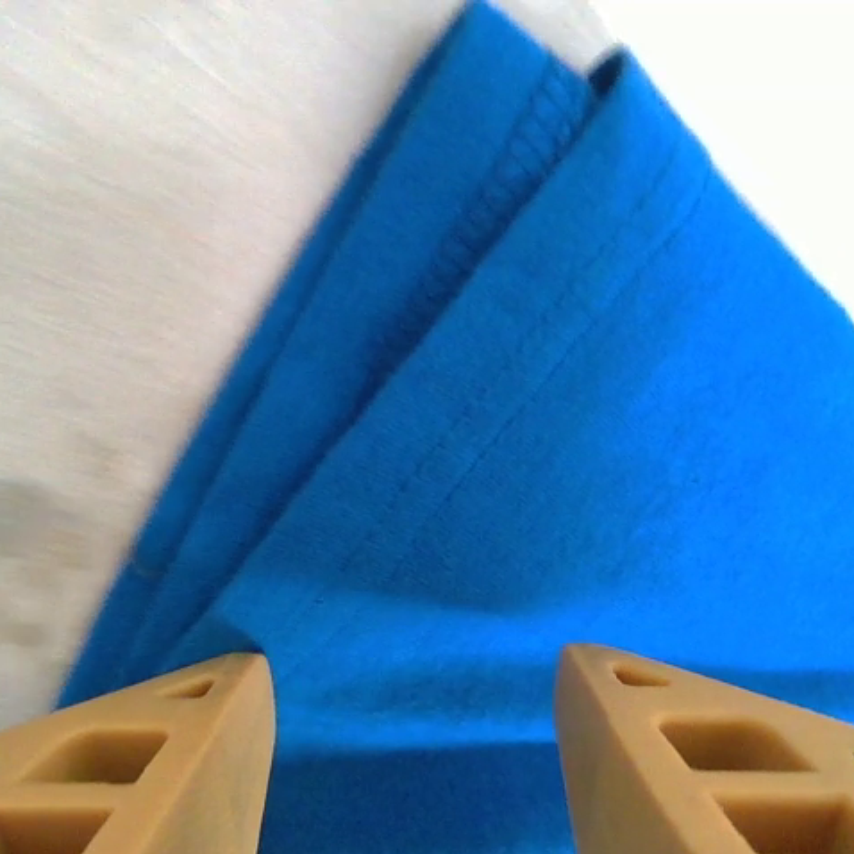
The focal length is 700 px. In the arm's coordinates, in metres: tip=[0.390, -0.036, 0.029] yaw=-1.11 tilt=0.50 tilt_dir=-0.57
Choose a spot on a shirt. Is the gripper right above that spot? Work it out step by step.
Shirt: pixel (606, 393)
Spot straight below the gripper: (385, 650)
Gap right in the picture ≈ 0.036 m
Gap up in the picture ≈ 0.036 m
Picture right, in the arm's axes = (cos(yaw), sin(yaw)) = (cos(-1.11), sin(-1.11)) = (0.445, -0.896)
Picture up, in the arm's axes = (-sin(yaw), cos(yaw)) = (0.896, 0.445)
Move = gap right × picture right + gap up × picture up = 0.036 × (0.445, -0.896) + 0.036 × (0.896, 0.445) = (0.048, -0.016) m
Target = tip + move = (0.390, -0.036) + (0.048, -0.016) = (0.438, -0.052) m
Distance to move = √(0.048² + (-0.016)²) = 0.051 m
Lined up (within 0.02 m)? 0.051 ≥ 0.02, so no
